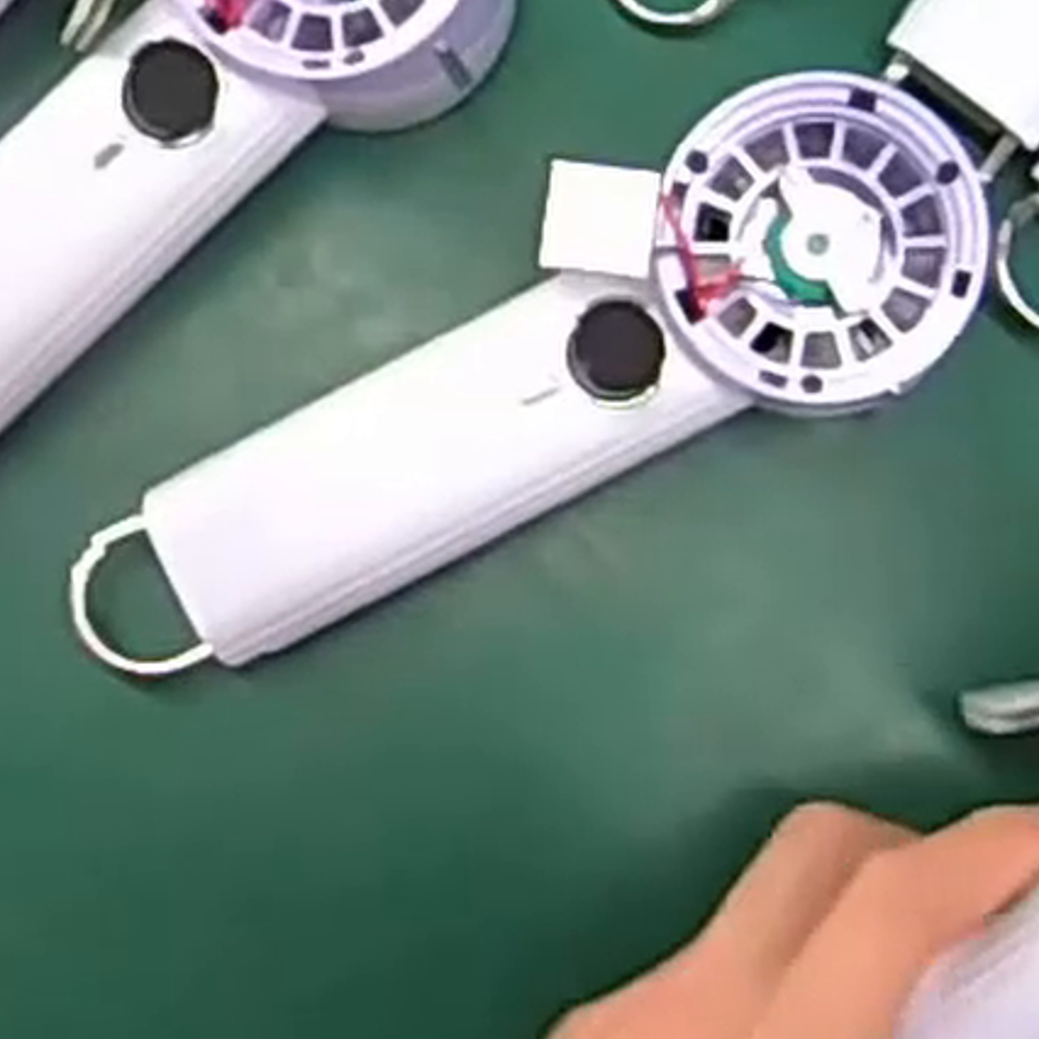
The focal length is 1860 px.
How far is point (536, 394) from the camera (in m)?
0.35
